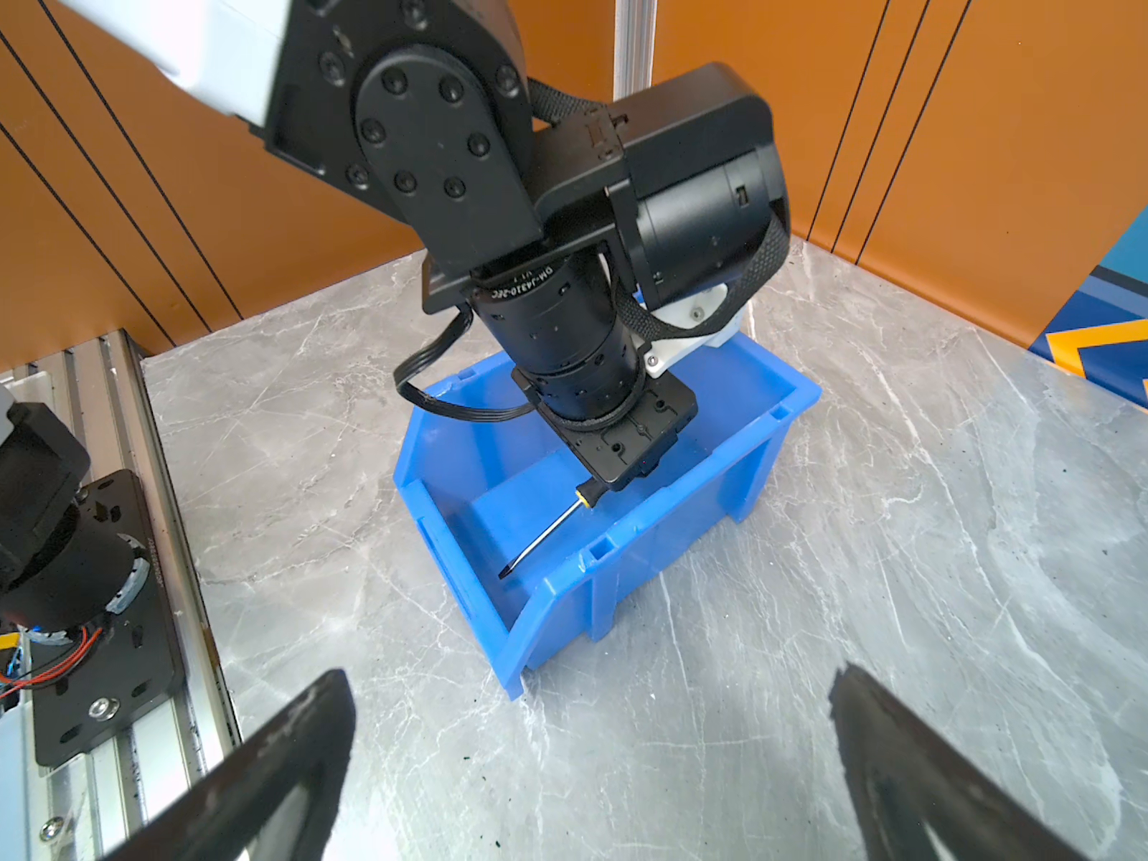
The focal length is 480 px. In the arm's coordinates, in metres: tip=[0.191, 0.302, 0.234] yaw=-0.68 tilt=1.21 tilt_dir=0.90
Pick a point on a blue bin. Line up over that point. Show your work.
Blue bin: pixel (486, 482)
Where the gripper would land: (596, 818)
Error right in the image ≈ -0.083 m
Error up in the image ≈ 0.194 m
Image right, in the arm's axes = (cos(yaw), sin(yaw)) = (cos(-0.68), sin(-0.68)) = (0.778, -0.629)
Image up, in the arm's axes = (-sin(yaw), cos(yaw)) = (0.629, 0.778)
Move = error right × image right + error up × image up = -0.083 × (0.778, -0.629) + 0.194 × (0.629, 0.778) = (0.057, 0.203) m
New position = tip + move = (0.191, 0.302) + (0.057, 0.203) = (0.248, 0.505) m
Length of the move = √(0.057² + 0.203²) = 0.211 m
Lined up to begin with (within 0.02 m)? 0.211 ≥ 0.02, so no
